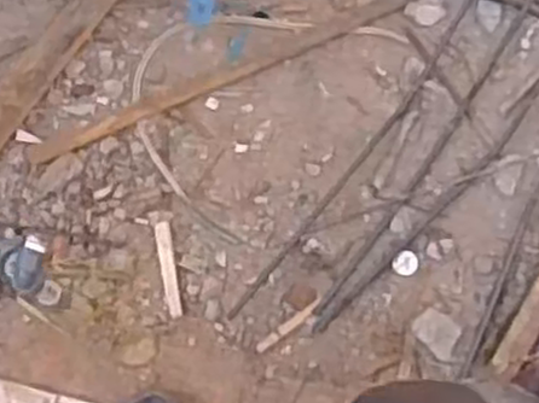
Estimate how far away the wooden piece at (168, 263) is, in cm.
149.0
